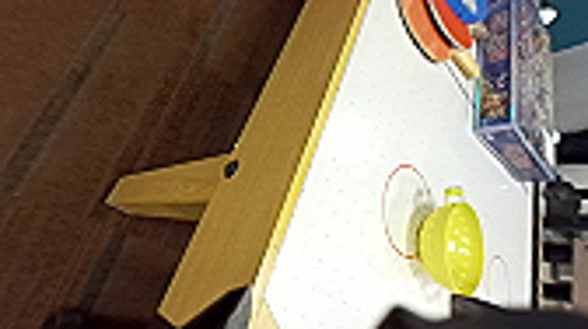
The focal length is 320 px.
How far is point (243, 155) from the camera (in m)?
0.379
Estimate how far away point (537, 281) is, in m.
0.760
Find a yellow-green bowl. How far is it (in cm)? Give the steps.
Location: (442, 246)
Opposite edges: (449, 204), (449, 288)
Apparent size = 288 - 204 = 84 px
True size: about 10.0 cm
Depth = focal length * true size / apparent size = 320 * 10.0 / 84 = 38.1 cm
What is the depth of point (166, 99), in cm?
102.8
